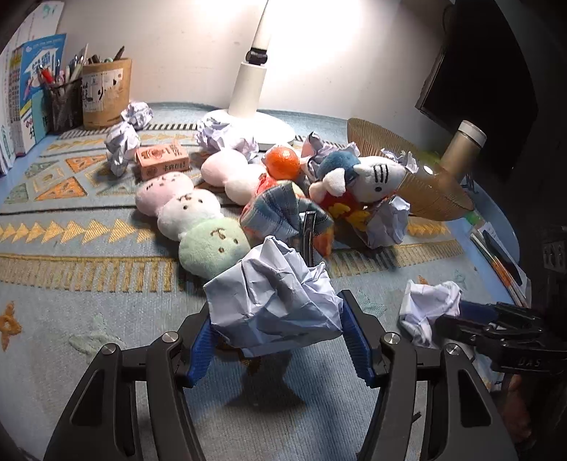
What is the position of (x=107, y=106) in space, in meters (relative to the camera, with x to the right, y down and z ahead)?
(-0.284, -0.206, 0.235)

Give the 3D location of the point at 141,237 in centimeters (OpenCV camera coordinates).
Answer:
(-11.2, 0.5, 15.2)

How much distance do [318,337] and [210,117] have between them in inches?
9.74

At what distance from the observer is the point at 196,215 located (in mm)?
148

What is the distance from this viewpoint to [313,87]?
1.330 feet

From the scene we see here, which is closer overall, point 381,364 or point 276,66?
point 381,364

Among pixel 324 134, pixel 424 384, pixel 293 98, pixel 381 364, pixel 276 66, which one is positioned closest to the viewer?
pixel 381 364

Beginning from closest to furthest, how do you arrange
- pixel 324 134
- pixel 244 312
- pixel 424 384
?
pixel 244 312, pixel 424 384, pixel 324 134

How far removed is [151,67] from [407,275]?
1.718 feet

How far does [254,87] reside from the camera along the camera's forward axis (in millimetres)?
312

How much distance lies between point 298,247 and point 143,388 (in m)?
0.138

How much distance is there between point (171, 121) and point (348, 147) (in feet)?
0.981

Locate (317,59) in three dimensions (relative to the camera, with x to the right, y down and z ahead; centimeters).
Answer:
(7.2, -35.2, 35.6)

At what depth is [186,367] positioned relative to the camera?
0.061 metres

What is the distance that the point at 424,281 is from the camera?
213mm

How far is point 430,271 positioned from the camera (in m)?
0.229

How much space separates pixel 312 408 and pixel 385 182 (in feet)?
0.587

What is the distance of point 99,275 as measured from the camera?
4.61 inches

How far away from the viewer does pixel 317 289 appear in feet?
0.324

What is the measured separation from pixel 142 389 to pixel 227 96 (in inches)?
18.21

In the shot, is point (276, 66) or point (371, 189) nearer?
point (371, 189)

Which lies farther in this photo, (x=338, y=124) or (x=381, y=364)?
(x=338, y=124)

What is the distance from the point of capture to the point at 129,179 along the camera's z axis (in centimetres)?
19.3
